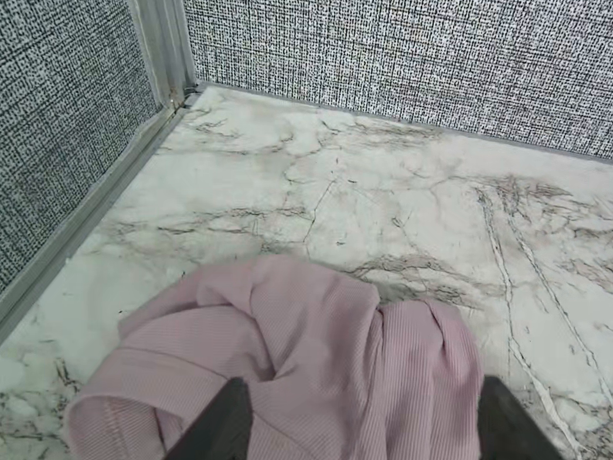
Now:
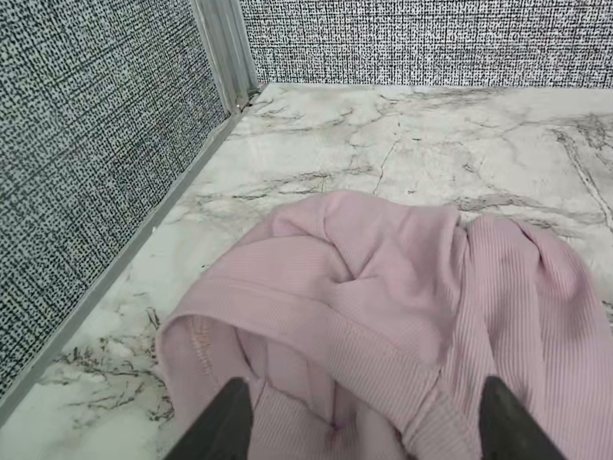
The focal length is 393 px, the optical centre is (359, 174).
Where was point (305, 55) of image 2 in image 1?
[249, 61]
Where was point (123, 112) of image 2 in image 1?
[36, 117]
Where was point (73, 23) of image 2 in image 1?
out of view
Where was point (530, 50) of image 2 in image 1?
[468, 98]
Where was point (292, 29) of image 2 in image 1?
[238, 32]
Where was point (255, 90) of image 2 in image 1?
[192, 87]
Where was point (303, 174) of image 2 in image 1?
[235, 209]
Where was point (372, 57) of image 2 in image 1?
[319, 76]
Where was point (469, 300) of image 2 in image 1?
[375, 404]
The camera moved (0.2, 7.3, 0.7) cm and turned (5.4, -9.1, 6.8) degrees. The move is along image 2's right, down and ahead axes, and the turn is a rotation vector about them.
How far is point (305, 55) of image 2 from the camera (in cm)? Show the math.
In image 1: (249, 61)
Lens distortion: small, but non-square pixels can throw off triangulation
Depth ~ 51.8 cm
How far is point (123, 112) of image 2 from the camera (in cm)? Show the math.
In image 1: (36, 117)
Lens distortion: small
Corrected for the turn = (36, 117) rotated by (-5.4, 9.1, -6.8) degrees = (128, 189)
Disparity in y = 189 - 112 = 77 px
Pixels from centre = 189 - 174 = 15 px
Depth = (focal length * move down - pixels from centre * move ahead) / disparity = (393 * 7.3 - 15 * 0.7) / 77 = (2868.9 - 10.5) / 77 = 2858.4 / 77 = 37.1 cm
